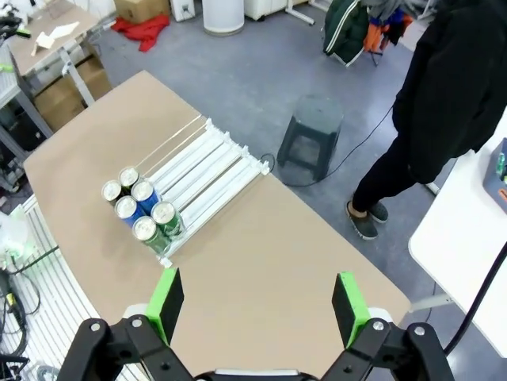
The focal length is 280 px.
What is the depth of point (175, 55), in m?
2.288
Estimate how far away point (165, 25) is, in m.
2.500
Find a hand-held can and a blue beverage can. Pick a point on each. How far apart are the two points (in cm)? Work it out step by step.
Hand-held can: at (146, 232), depth ≈ 56.0 cm
Blue beverage can: at (143, 192), depth ≈ 59.8 cm
Offset in the image plane ≈ 8.6 cm
Depth offset = 59.8 - 56.0 = 3.8 cm
Distance = √(offset in the image plane² + depth offset²) = √(8.6² + 3.8²) = 9.4 cm
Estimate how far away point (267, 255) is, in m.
0.685
